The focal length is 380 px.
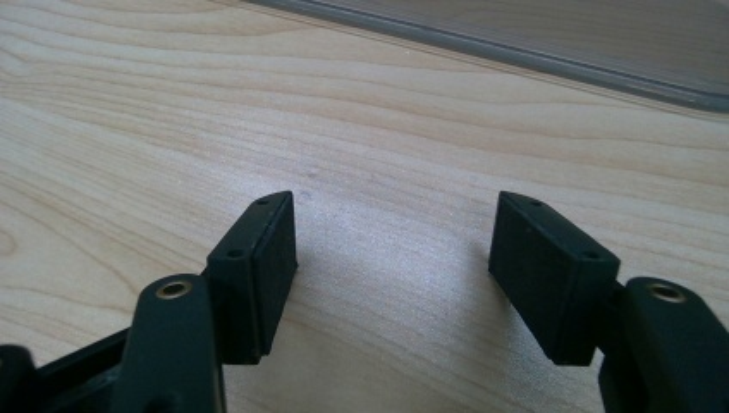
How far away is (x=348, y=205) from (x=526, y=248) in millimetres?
57

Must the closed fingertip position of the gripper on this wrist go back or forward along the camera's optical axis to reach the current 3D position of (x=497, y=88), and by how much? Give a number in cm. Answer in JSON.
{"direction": "forward", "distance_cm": 3.1}

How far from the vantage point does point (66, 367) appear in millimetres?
58

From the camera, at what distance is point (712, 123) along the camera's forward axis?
0.444ft

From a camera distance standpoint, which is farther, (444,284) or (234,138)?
(234,138)

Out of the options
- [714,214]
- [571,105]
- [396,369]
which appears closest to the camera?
[396,369]

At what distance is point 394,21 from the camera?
0.16 metres

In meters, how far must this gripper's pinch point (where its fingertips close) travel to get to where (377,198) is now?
0.01

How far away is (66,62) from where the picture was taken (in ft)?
0.50

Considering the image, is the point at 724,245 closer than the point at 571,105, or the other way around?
the point at 724,245

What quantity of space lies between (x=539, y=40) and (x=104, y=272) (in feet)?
0.59

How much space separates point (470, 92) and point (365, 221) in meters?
0.07

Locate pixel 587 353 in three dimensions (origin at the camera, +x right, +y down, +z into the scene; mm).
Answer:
(42, 28, 70)

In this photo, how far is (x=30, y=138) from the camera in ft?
0.44

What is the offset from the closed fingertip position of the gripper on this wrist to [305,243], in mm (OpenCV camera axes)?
(-27, 5, 2)

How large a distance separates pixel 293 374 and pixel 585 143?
0.12 meters

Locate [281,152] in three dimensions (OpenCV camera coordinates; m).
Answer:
(-0.029, -0.019, 0.130)

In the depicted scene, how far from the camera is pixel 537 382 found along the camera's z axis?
9.5 cm

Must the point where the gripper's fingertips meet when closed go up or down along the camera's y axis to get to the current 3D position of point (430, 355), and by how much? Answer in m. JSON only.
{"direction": "down", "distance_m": 0.033}

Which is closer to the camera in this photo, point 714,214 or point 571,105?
point 714,214

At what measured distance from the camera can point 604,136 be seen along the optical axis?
13.3 cm

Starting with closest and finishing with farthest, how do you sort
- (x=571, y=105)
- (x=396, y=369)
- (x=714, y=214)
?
(x=396, y=369) → (x=714, y=214) → (x=571, y=105)

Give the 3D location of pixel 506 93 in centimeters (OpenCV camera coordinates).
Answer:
(5.4, -4.3, 14.2)

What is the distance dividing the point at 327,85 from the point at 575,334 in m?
0.12

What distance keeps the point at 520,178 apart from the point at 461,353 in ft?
0.20

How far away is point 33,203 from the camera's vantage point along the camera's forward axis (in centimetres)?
12.1

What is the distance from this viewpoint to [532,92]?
0.14 meters
